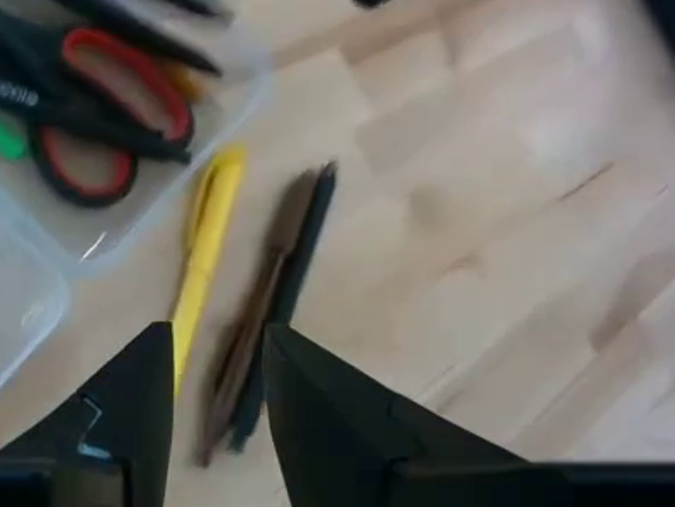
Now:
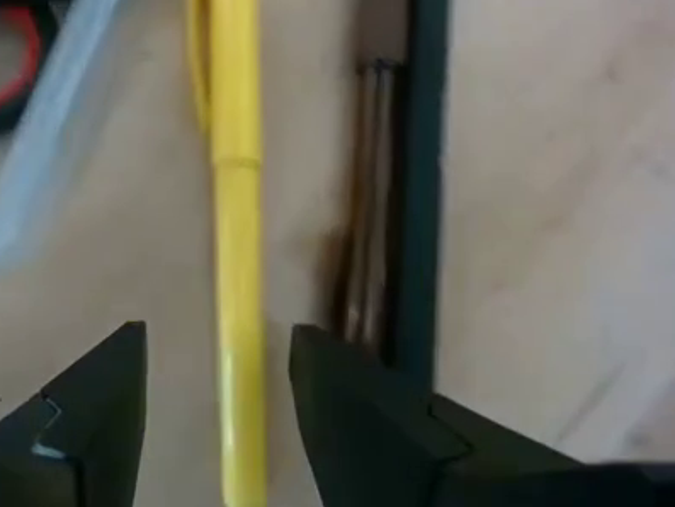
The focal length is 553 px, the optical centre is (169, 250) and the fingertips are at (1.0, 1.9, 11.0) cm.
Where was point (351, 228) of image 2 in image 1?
[243, 322]
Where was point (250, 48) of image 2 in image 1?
[224, 218]
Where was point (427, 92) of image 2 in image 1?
[297, 272]
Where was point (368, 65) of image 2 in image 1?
[274, 247]
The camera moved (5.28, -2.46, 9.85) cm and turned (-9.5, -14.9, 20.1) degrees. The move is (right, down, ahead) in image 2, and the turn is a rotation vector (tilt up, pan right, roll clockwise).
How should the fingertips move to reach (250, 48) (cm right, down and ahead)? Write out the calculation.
Match in image 1: (224, 218)
Lens distortion: small
Corrected for the turn = (224, 218) rotated by (9.5, 14.9, -20.1) degrees = (344, 76)
Disparity in x = 344 - 250 = 94 px
Pixels from centre = 344 - 169 = 175 px
Depth = (focal length * move right - pixels from centre * move ahead) / disparity = (553 * 5.28 - 175 * 9.85) / 94 = (2919.84 - 1723.75) / 94 = 1196.09 / 94 = 12.7 cm
Right of the camera = (x - centre x) * depth / focal length = (250 - 169) * 12.7 / 553 = 1.9 cm
Down from the camera = (y - centre y) * depth / focal length = (48 - 250) * 12.7 / 553 = -4.6 cm
From the fingertips = (right, down, depth) - fingertips = (1.9, -4.6, 12.7) - (1.0, 1.9, 11.0) = (0.9, -6.5, 1.7) cm
Would closing now pinch that exact spot? no
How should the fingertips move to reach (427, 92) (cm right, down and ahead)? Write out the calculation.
Match in image 1: (297, 272)
Lens distortion: small, but the shift is too small to rely on once the turn is undone
Depth by eye ≈ 12.4 cm
Right of the camera = (x - centre x) * depth / focal length = (427 - 169) * 12.4 / 553 = 5.8 cm
Down from the camera = (y - centre y) * depth / focal length = (92 - 250) * 12.4 / 553 = -3.5 cm
From the fingertips = (right, down, depth) - fingertips = (5.8, -3.5, 12.4) - (1.0, 1.9, 11.0) = (4.8, -5.4, 1.4) cm
Would closing now pinch that exact spot? no
